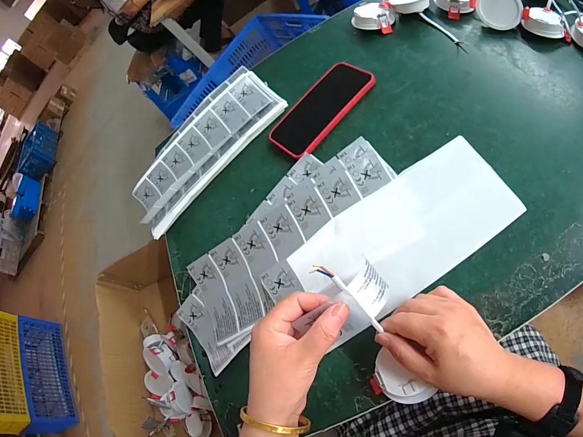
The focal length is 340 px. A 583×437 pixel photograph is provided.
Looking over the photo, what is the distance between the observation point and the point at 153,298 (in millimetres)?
799

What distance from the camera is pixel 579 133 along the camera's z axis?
28.7 centimetres

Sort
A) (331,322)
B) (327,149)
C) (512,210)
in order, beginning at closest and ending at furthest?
(331,322) < (512,210) < (327,149)

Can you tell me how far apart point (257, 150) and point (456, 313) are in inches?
14.53

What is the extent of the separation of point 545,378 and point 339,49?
21.32 inches

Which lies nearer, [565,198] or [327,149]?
[565,198]

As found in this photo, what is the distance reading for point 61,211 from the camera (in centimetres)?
255.5

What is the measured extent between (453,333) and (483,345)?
0.034m

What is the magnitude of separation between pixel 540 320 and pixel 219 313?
0.961 meters

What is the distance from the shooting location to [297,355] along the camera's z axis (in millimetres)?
253

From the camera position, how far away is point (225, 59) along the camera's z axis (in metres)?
1.376

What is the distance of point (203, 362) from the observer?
426 mm

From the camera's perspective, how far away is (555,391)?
19.5cm

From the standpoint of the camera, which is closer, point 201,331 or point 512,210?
point 512,210

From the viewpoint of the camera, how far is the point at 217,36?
1.458 m

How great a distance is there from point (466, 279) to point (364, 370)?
14.3 cm

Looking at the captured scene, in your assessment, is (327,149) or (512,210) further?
(327,149)

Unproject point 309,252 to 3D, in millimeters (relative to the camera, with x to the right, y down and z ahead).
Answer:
(21, 40, 398)

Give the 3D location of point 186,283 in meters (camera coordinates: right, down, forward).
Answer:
(-0.161, 0.096, 0.494)

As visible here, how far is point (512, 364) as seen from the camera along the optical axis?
227 mm

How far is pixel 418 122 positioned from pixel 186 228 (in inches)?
14.99

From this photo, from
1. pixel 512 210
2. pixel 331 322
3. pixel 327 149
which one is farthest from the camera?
pixel 327 149

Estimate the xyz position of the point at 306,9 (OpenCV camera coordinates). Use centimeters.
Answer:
(3.5, -101.7, 142.4)
